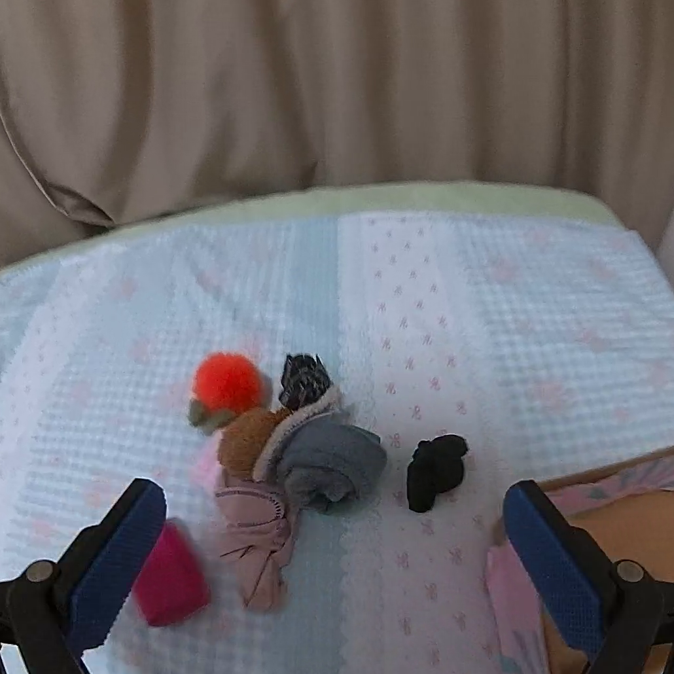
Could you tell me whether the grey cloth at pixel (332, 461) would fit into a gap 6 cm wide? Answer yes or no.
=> No
